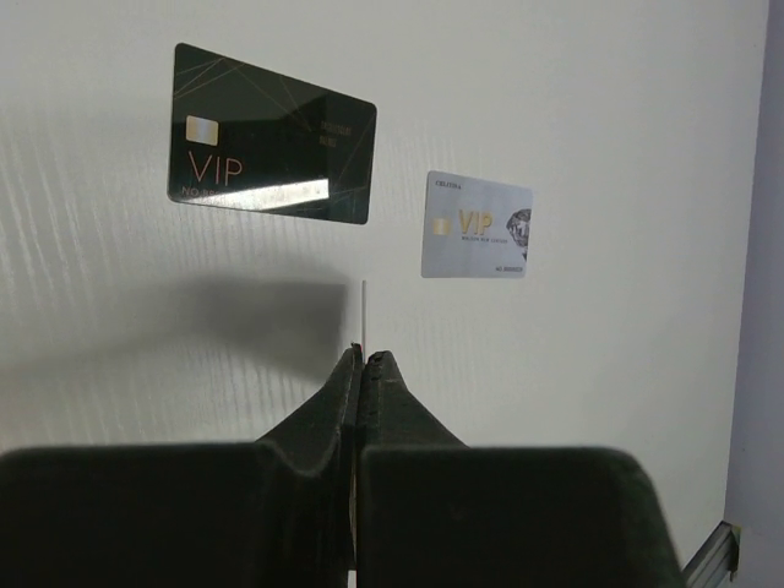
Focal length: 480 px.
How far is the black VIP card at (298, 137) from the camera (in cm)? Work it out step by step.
True size ≈ 8.3 cm
Edges: (171, 122), (372, 146)
Size in the image = √((372 − 171)² + (146 − 122)²) = 202 px
Distance from the camera = focal length × true size ÷ size in the image = 480 × 8.3 ÷ 202 = 19.7 cm
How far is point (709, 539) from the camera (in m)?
0.629
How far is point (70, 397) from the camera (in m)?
0.153
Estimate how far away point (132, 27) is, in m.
0.150
